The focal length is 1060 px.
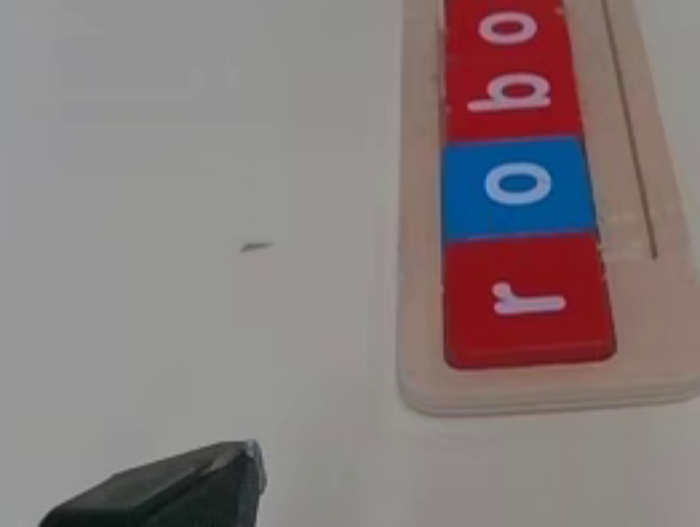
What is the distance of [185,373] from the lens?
0.707ft

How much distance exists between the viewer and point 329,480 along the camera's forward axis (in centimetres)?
19.2

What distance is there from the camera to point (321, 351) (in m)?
0.21

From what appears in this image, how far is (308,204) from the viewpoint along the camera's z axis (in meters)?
0.25

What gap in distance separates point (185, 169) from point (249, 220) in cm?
2.5

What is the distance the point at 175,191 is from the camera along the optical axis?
0.26m

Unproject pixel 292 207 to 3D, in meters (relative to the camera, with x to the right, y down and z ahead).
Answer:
(-0.012, -0.012, 0.246)

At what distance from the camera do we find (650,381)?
0.627ft

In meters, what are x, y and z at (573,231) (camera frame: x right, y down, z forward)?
(0.046, -0.007, 0.216)

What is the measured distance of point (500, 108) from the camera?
0.25m

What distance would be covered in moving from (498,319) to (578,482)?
37 mm

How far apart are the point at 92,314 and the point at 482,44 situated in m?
0.11

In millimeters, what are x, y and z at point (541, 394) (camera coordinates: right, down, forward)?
(36, 25, 195)

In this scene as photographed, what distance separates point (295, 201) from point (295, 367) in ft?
0.16

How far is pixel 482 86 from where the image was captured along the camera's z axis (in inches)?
10.05

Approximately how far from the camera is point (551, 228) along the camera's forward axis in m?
0.22

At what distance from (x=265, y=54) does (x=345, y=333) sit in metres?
0.10

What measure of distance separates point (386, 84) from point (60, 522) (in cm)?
20.5
